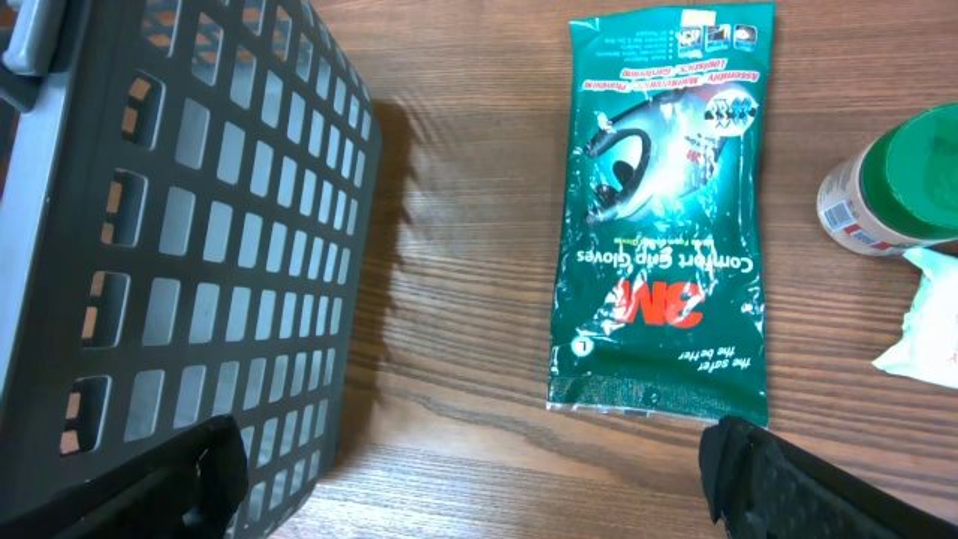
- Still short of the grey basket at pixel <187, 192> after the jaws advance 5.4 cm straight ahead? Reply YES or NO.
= YES
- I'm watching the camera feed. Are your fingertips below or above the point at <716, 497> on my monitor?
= above
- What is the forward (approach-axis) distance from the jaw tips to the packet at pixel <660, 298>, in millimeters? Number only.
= 218
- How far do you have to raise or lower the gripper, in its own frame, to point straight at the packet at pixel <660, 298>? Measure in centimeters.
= 9.0 down
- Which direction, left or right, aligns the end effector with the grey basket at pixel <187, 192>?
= left
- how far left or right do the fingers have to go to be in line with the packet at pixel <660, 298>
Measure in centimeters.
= 12.3 right
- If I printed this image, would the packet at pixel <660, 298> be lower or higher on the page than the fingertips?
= higher
